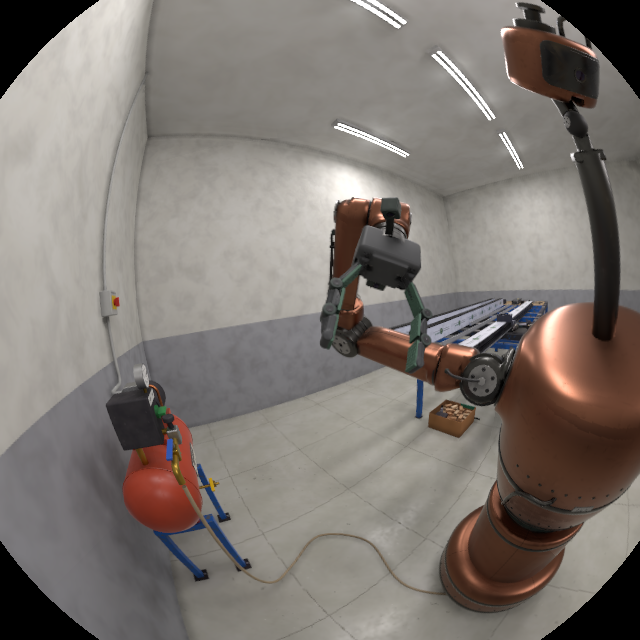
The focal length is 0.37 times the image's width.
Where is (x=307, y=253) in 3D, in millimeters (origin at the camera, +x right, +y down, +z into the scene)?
(-136, -723, 2476)

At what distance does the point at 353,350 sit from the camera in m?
0.605

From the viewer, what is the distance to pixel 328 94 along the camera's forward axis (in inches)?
57.45

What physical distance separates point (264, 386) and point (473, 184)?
4.925m

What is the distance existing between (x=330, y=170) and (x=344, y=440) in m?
3.005

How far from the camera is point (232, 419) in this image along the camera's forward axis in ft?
6.722

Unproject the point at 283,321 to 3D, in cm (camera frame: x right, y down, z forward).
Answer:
(-37.0, 1.5, 235.7)

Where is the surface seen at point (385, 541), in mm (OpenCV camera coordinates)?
(294, 996, 687)

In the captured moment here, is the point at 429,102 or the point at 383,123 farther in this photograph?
the point at 383,123

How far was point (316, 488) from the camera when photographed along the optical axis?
3.684 feet

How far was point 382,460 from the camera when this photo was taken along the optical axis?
51.31 inches

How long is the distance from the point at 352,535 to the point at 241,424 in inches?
58.66

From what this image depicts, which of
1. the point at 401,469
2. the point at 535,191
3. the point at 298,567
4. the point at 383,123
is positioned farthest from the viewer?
the point at 535,191

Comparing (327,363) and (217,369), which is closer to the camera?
(217,369)

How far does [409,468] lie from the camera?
3.841 feet

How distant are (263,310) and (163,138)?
7.248 feet

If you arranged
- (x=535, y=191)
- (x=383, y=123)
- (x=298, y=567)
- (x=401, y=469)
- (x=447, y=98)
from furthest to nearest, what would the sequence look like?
(x=535, y=191)
(x=383, y=123)
(x=447, y=98)
(x=401, y=469)
(x=298, y=567)

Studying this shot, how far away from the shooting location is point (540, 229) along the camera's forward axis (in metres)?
2.537

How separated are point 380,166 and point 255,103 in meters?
2.177

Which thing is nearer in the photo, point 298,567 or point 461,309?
point 298,567

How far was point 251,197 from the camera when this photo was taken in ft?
6.911

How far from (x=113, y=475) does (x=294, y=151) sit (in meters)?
3.239

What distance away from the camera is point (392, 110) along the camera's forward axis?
167.4 centimetres
